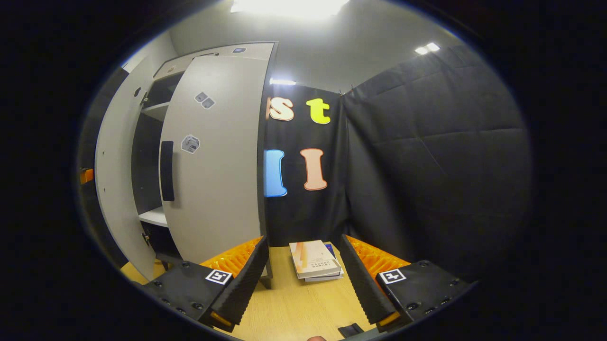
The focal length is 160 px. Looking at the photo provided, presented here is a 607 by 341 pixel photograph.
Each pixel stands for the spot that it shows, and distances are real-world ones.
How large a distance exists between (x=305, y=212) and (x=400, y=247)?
2.140 ft

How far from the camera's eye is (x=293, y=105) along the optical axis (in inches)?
39.01

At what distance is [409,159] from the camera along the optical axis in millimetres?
635

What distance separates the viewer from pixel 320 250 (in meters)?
0.641

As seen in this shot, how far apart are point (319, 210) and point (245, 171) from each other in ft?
2.444

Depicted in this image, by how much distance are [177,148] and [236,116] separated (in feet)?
0.604

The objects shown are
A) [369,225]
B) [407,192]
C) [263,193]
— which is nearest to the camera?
[263,193]

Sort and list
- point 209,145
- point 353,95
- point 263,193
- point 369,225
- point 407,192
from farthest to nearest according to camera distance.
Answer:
point 353,95 → point 369,225 → point 407,192 → point 263,193 → point 209,145

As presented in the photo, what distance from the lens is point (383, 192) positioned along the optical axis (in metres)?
0.790

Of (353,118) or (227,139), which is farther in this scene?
(353,118)

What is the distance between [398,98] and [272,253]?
1.268 meters

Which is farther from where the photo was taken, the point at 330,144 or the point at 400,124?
the point at 330,144

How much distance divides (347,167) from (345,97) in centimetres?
69.9

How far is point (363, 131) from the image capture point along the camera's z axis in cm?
93.8

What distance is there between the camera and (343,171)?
3.512 ft

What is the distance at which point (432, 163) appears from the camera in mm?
509

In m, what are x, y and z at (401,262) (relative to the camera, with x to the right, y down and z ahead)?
(0.075, 0.077, 0.076)

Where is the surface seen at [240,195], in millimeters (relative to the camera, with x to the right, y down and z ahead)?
(-160, 62, 354)

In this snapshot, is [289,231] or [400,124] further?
[289,231]

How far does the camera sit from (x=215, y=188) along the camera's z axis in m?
0.329

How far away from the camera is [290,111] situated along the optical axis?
38.03 inches

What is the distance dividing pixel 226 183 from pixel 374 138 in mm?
872

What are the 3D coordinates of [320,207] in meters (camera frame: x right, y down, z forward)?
(0.116, 0.258, 0.998)
